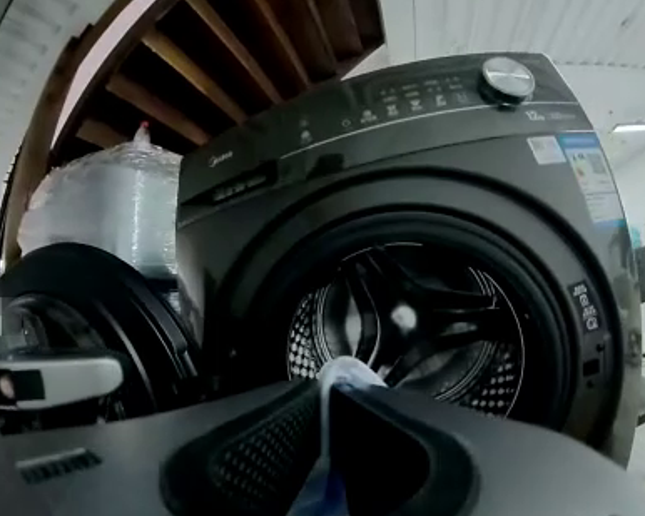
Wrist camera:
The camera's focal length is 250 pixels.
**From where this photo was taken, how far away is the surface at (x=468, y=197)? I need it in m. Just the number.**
0.227

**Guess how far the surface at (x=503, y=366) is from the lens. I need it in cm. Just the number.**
49.1

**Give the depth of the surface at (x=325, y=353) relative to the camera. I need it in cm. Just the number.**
72.9

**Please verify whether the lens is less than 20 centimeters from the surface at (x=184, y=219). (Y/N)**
N

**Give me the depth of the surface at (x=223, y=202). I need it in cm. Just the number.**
31.9

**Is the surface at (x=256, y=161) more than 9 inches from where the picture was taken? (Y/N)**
Y

